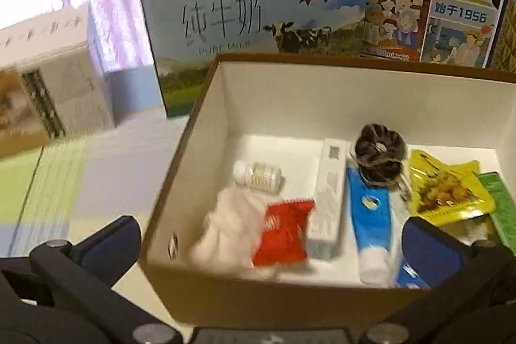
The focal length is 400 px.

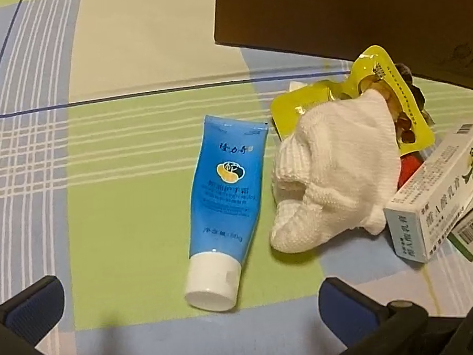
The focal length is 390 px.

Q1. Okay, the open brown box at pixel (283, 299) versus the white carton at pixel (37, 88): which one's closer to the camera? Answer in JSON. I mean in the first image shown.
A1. {"result": "open brown box"}

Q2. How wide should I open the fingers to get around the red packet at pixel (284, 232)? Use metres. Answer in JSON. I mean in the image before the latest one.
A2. {"result_m": 0.039}

